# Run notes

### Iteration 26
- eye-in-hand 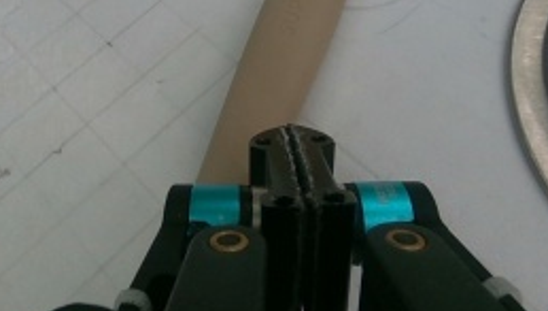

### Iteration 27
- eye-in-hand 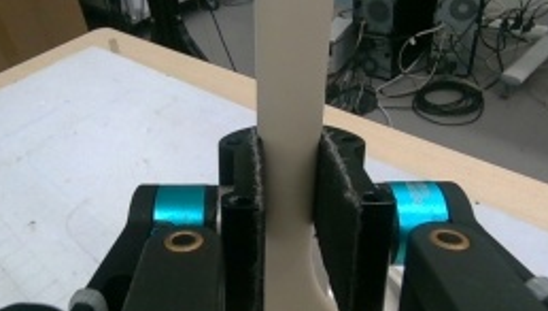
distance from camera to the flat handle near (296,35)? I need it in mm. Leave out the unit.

94

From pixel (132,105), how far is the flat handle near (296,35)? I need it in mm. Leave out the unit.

482

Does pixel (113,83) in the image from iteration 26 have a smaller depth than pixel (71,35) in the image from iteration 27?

yep

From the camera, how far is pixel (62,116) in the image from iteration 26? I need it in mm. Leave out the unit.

141

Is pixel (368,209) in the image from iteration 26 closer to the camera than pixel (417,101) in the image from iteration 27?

yep

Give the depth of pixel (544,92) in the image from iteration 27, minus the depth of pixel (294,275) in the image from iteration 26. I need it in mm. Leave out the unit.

1486

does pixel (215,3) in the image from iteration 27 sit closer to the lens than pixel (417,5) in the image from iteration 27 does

nope

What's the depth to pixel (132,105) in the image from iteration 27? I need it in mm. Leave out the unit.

542

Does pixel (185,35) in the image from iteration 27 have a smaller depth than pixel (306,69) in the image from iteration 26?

nope

